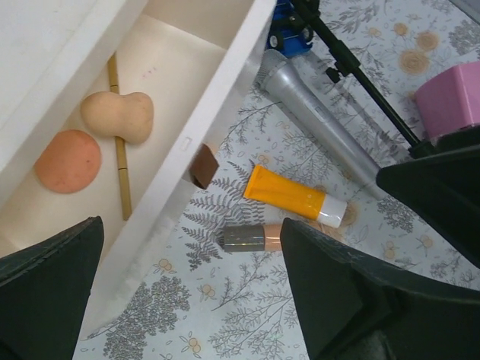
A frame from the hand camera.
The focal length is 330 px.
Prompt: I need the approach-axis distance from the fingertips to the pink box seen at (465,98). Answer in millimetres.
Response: The pink box seen at (465,98) is 207 millimetres ahead.

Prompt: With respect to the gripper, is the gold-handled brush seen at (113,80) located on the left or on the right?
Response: Going by the photo, left.

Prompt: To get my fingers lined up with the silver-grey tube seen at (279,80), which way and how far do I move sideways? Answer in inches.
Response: My estimate is 4 inches to the right.

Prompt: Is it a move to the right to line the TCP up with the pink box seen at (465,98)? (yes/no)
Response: Yes.

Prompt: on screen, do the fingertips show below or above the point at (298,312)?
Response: In the frame, the fingertips are above the point at (298,312).

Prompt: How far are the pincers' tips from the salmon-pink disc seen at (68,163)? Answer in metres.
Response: About 0.14 metres straight-line.

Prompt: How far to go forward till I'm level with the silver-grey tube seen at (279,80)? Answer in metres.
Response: Approx. 0.28 metres.

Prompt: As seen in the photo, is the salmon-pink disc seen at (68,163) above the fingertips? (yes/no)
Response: Yes.

